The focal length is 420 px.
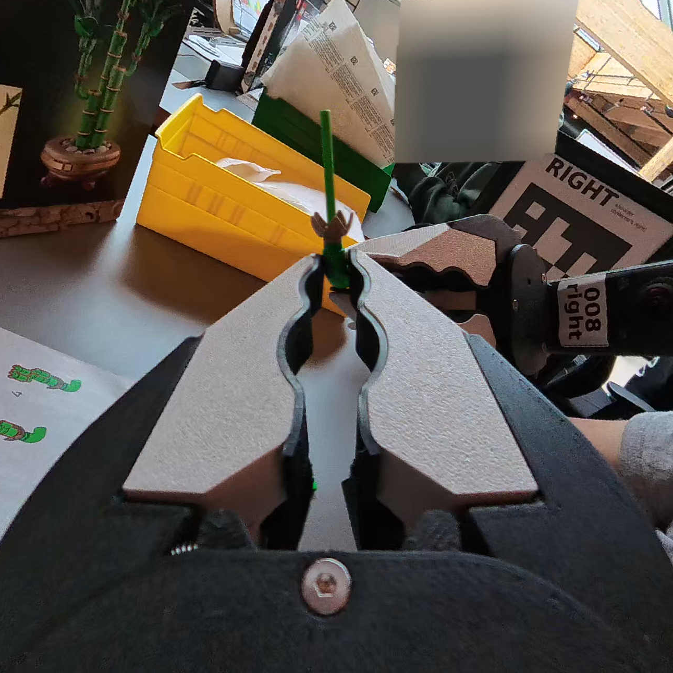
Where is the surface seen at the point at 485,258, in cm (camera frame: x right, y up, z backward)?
(7.5, 4.1, -20.6)

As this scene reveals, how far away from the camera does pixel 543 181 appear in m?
0.550

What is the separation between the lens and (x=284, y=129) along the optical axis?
28.67 inches

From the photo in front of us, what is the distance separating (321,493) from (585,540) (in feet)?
0.929

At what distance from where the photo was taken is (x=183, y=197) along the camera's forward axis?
1.335ft

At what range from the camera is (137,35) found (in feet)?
0.946

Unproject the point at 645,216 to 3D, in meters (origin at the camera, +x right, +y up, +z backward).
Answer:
(0.386, 0.154, -0.507)

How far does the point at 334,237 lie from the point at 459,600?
0.343 ft

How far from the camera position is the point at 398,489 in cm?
7.3

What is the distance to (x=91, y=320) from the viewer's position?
0.316m

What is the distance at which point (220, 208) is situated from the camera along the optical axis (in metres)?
0.417

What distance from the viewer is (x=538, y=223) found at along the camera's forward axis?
572 millimetres

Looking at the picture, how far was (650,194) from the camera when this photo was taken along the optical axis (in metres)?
0.497

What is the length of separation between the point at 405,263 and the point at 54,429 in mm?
225

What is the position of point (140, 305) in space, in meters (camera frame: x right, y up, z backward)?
(-0.165, 0.029, -0.354)

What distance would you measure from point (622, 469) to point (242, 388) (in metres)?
0.440

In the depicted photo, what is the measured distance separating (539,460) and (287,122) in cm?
77.8
